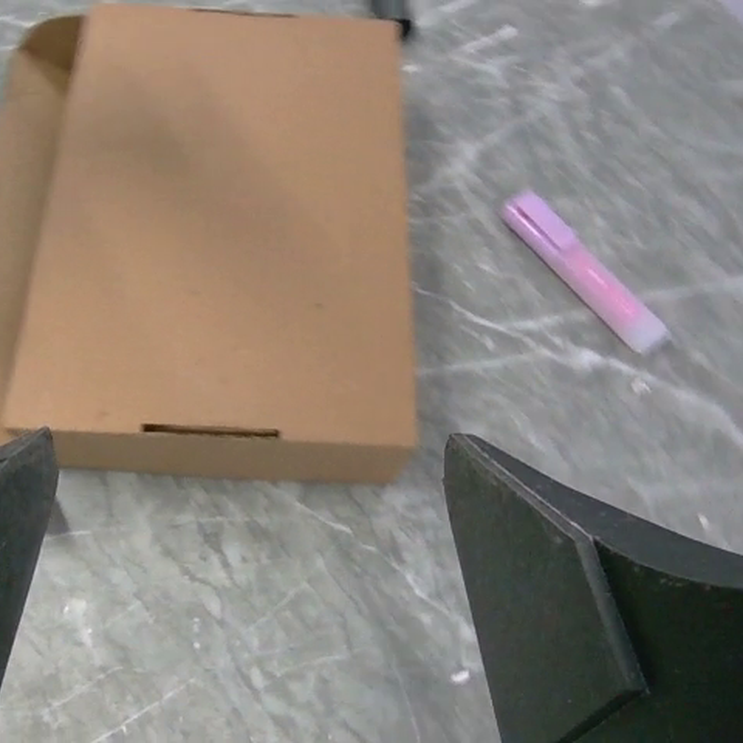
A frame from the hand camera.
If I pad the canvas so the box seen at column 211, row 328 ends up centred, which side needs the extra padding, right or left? Left
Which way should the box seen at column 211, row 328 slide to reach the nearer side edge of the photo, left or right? Left
